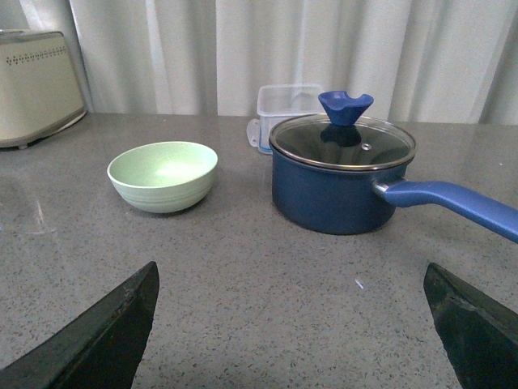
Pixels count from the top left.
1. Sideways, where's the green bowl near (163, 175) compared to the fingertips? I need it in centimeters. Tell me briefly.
Maybe 14.5 cm to the left.
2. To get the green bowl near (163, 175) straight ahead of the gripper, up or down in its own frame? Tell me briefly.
Go down.
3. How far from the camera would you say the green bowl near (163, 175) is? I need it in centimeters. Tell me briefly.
It's roughly 45.4 cm from the lens.
